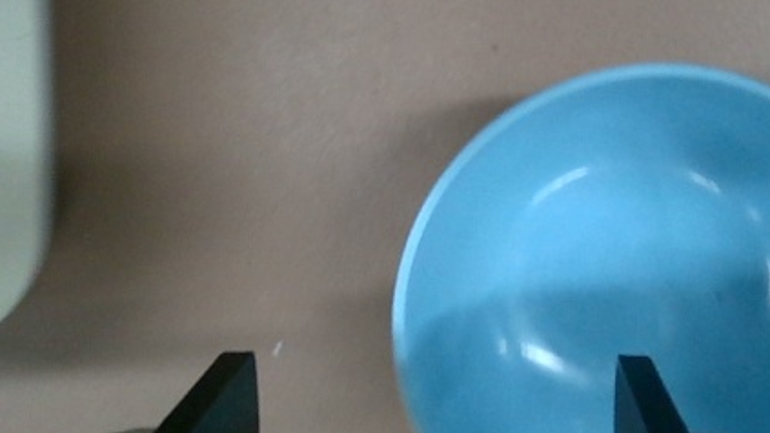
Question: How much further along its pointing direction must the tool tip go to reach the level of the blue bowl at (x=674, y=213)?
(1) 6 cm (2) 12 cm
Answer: (1) 6 cm

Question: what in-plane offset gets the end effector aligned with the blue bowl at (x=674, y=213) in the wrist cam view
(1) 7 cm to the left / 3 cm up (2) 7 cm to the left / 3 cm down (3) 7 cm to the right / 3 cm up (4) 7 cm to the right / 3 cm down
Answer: (3) 7 cm to the right / 3 cm up

